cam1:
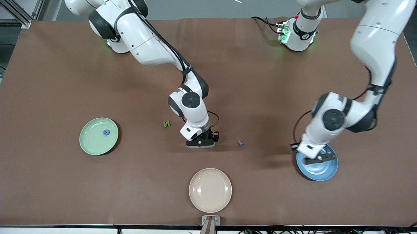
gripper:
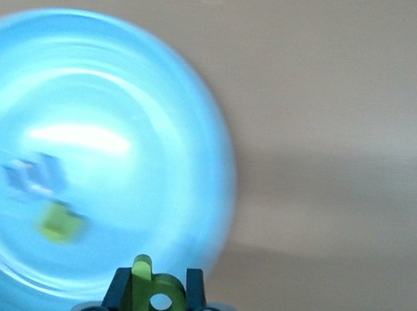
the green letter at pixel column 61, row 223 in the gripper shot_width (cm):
2.7
